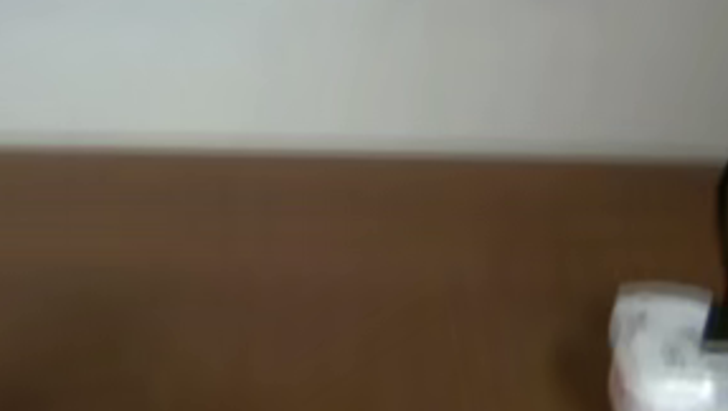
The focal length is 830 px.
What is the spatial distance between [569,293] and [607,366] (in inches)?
2.50

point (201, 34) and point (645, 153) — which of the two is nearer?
point (201, 34)

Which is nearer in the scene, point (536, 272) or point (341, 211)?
point (536, 272)

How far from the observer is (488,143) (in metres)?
0.675

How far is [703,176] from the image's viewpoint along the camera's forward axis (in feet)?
2.150

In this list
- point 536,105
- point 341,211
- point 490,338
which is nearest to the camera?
point 490,338

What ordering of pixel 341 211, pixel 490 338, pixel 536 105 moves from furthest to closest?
pixel 536 105, pixel 341 211, pixel 490 338

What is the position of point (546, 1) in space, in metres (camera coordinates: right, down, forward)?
(0.127, -0.144, 0.604)

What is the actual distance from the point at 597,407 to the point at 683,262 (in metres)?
0.150

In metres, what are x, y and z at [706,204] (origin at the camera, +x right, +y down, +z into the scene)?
(0.245, 0.000, 0.625)

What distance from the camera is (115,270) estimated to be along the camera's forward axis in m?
0.554

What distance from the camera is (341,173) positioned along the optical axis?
65.3 centimetres

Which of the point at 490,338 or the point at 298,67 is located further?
the point at 298,67

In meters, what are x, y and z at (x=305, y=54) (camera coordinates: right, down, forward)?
(-0.046, -0.114, 0.630)

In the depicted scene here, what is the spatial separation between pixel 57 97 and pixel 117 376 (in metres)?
0.282

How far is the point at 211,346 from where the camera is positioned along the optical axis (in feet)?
1.636

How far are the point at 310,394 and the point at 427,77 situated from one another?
27.8cm

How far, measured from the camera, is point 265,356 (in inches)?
19.45

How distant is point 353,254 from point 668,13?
279 mm

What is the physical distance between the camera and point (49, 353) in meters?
0.489

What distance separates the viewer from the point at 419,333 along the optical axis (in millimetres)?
512

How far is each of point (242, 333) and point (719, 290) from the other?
1.003ft

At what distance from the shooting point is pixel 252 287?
1.781 feet
